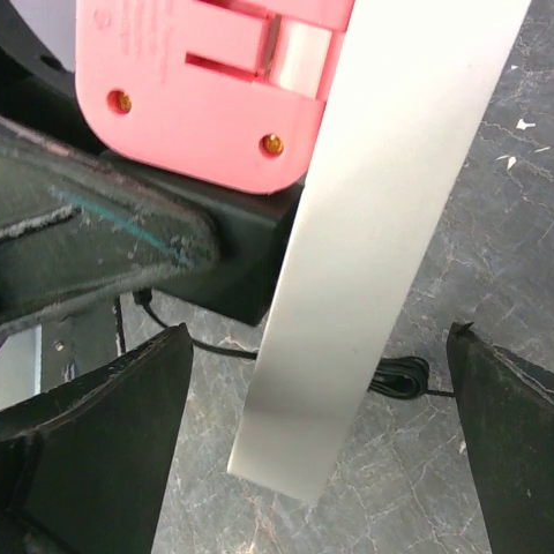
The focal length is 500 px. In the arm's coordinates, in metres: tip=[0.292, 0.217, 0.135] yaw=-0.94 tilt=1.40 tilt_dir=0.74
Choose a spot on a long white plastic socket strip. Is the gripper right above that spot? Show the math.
Long white plastic socket strip: at (426, 49)
Spot straight below the gripper: (318, 334)
Offset right in the picture ≈ 0.060 m
Offset up in the picture ≈ 0.025 m
Picture right, in the arm's axes = (cos(yaw), sin(yaw)) = (cos(-0.94), sin(-0.94)) = (0.590, -0.808)
Picture up, in the arm's axes = (-sin(yaw), cos(yaw)) = (0.808, 0.590)
Move = offset right · picture right + offset up · picture up = 0.060 · (0.590, -0.808) + 0.025 · (0.808, 0.590) = (0.056, -0.034) m
Goal = tip + move = (0.292, 0.217) + (0.056, -0.034) = (0.348, 0.183) m
Distance to move = √(0.056² + (-0.034)²) = 0.066 m
Lined up (within 0.02 m)? 0.066 ≥ 0.02, so no
